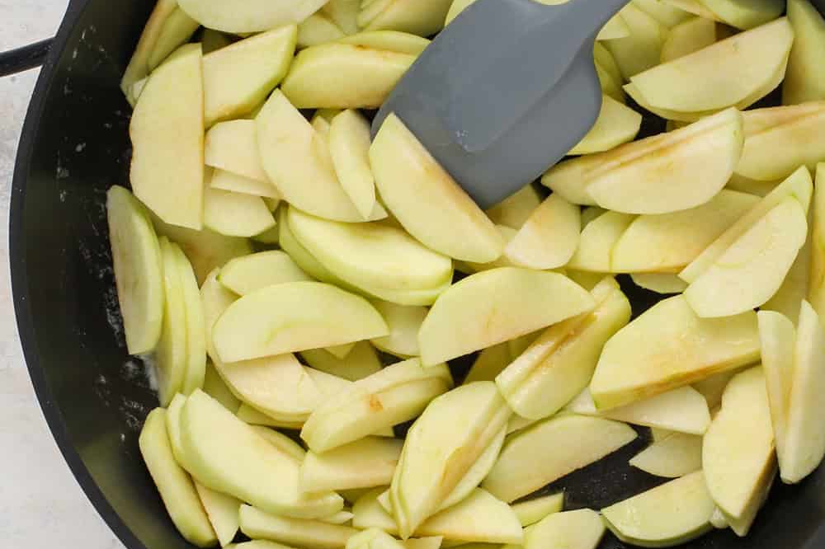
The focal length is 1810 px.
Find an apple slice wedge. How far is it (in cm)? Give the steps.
Pixel: (171, 139)
Edges: (168, 222), (176, 53)
Size in the image = sqrt((176 - 168)**2 + (222 - 53)**2) = 169 px
Physical size ~ 6.4 cm
Depth = focal length * physical size / size in the image = 1810 * 6.4 / 169 = 68.5 cm
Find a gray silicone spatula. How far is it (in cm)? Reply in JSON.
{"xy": [548, 50], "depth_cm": 64.3}
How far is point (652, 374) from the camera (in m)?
0.676
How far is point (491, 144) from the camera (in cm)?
66.9
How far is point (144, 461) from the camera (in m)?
0.696
